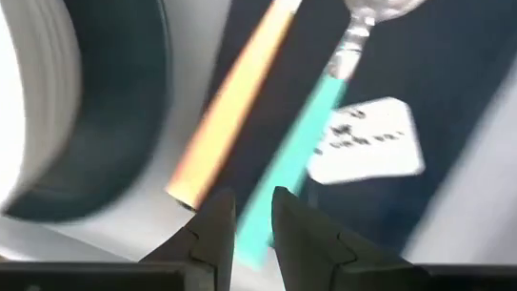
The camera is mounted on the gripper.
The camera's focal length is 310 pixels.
To push the white tag located at 365,142 off the nearer of the photo's left and right edges, which side of it do I poke, left or right?
Left
To slip past the white tag located at 365,142 without contact, should the gripper travel along the right or left part of the frame?
Left
